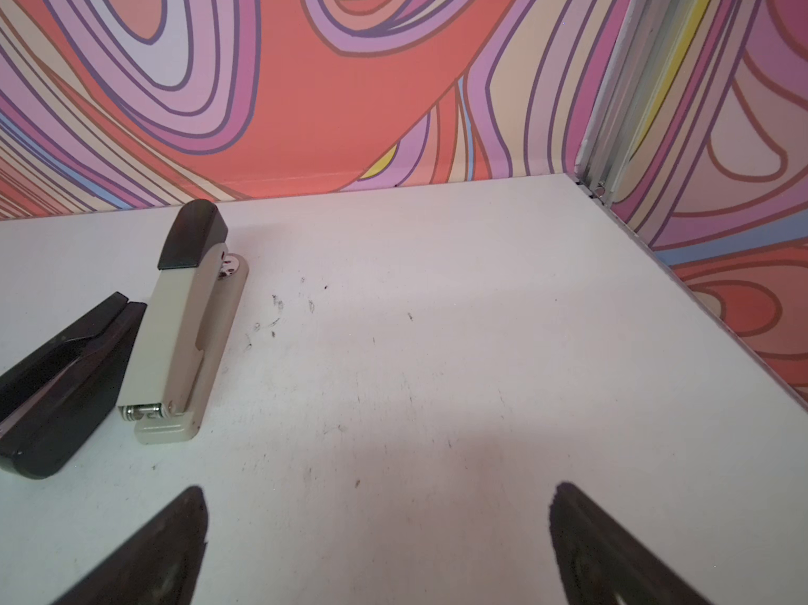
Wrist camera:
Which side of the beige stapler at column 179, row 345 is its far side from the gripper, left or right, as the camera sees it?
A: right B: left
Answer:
B
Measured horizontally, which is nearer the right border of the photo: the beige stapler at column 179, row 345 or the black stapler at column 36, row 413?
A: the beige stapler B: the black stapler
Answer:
A
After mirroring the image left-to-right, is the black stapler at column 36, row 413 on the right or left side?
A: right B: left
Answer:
A
